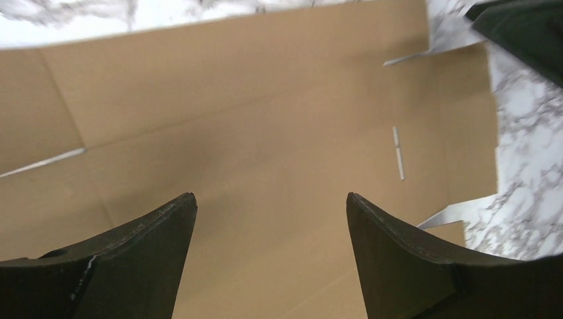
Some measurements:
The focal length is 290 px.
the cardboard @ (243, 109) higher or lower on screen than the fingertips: higher
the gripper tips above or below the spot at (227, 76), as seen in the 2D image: below
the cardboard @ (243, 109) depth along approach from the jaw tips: 8.7 centimetres
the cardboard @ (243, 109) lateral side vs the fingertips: left
